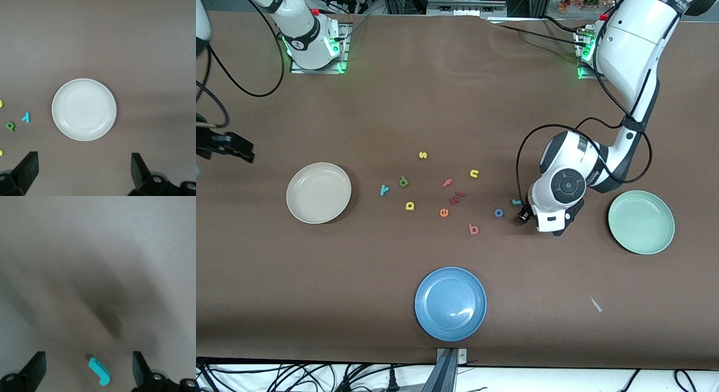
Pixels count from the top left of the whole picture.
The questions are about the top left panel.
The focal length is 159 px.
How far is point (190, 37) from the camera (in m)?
0.459
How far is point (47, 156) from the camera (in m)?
0.545
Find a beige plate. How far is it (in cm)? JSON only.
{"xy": [83, 109], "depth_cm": 50.4}
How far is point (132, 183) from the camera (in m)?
0.555
